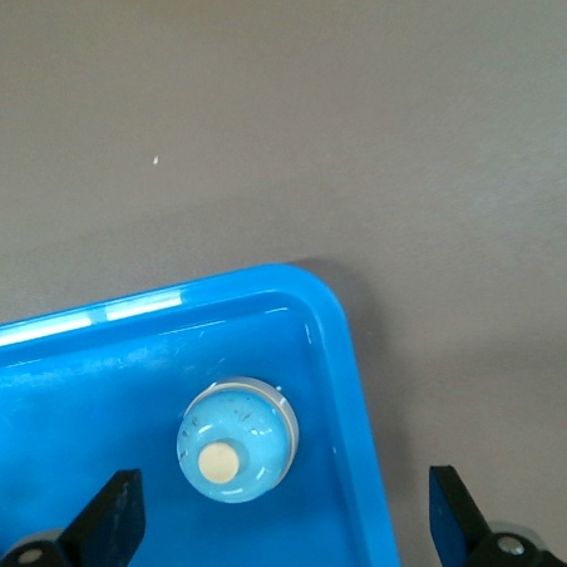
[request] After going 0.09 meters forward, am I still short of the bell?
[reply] No
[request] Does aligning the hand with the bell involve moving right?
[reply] No
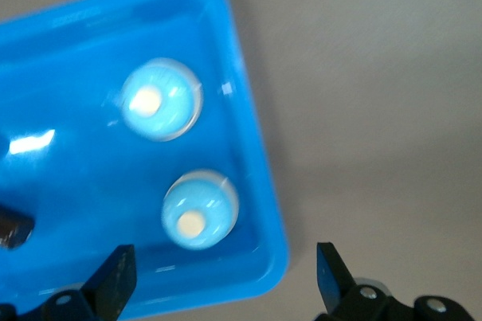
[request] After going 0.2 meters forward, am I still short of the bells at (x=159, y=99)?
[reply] No
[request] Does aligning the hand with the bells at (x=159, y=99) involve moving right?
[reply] No
